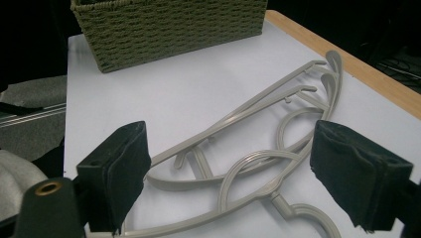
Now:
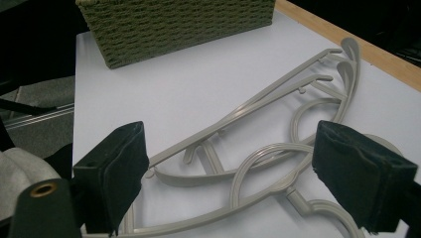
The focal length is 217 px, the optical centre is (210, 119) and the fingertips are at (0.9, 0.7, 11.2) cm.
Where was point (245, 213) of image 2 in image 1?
[232, 216]
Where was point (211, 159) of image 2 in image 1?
[201, 164]
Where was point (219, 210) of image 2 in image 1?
[208, 214]
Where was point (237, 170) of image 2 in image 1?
[226, 175]
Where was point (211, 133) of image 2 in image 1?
[202, 139]
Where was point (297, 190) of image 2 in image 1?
[281, 195]
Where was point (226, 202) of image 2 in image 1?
[215, 206]
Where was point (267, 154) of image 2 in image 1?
[254, 160]
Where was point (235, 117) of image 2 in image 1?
[225, 124]
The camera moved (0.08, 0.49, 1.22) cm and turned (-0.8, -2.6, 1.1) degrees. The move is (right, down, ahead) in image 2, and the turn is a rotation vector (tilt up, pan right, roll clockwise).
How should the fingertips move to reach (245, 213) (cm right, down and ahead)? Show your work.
Same point in image 1: (232, 216)
Lens distortion: small
Without the rotation = (232, 216) rotated by (0.8, 2.6, -1.1) degrees = (244, 212)
Shift in x = 244 - 245 = -1 px, too small to triangulate
Depth ≈ 22.0 cm
Right of the camera ≈ 3.6 cm
Down from the camera ≈ 9.7 cm
Offset = (right, down, depth) - fingertips = (3.6, 9.7, 22.0) - (0.9, 0.7, 11.2) = (2.7, 9.0, 10.8) cm
Between the fingers? no
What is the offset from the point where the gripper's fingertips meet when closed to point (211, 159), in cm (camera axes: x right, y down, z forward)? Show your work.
Same point in image 1: (201, 164)
Lens distortion: small
Without the rotation = (201, 164) rotated by (0.8, 2.6, -1.1) degrees = (212, 161)
Shift in y = 161 - 159 = 2 px, too small to triangulate
Depth ≈ 25.3 cm
Right of the camera = (x - centre x) · depth / focal length = (211 - 210) · 25.3 / 217 = 0.1 cm
Down from the camera = (y - centre y) · depth / focal length = (159 - 119) · 25.3 / 217 = 4.7 cm
Offset = (right, down, depth) - fingertips = (0.1, 4.7, 25.3) - (0.9, 0.7, 11.2) = (-0.8, 4.0, 14.1) cm
Between the fingers? no
